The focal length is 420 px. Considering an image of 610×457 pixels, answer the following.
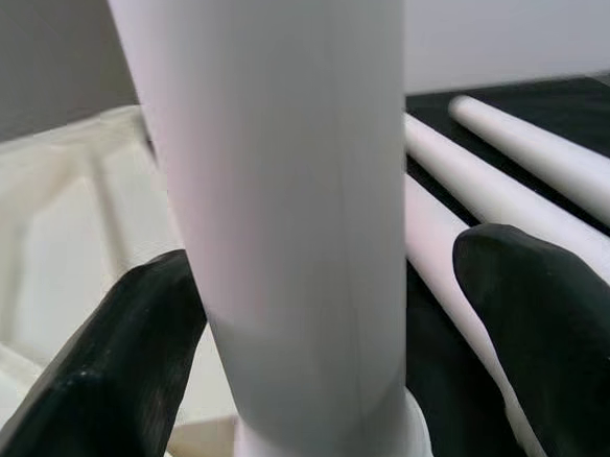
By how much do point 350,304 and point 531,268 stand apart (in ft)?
0.11

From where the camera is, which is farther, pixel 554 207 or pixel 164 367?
pixel 554 207

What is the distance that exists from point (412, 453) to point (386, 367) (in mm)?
33

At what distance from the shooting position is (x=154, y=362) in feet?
0.22

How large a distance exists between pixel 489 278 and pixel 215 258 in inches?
2.14

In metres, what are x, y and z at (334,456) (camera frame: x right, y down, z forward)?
(0.006, 0.046, 0.086)

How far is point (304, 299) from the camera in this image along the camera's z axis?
0.07 meters

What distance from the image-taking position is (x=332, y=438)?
3.25 inches

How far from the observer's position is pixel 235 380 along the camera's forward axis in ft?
0.27

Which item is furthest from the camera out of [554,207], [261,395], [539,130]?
[539,130]

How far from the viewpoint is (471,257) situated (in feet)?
0.30

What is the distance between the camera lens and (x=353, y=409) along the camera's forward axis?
0.261 feet

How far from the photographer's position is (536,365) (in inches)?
2.71

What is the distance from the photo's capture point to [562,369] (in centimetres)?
6.3

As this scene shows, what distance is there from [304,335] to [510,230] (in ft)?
0.17

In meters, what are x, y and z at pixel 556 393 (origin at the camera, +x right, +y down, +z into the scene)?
(0.037, 0.025, 0.064)

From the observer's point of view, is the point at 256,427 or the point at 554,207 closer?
the point at 256,427

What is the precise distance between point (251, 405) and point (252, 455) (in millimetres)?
16

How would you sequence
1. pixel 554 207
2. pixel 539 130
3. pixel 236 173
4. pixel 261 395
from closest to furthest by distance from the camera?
pixel 236 173
pixel 261 395
pixel 554 207
pixel 539 130

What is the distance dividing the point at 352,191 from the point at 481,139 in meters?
0.39

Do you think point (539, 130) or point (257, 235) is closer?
point (257, 235)

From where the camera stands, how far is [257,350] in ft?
0.24

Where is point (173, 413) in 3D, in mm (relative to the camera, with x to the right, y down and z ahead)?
(-24, 33, 77)
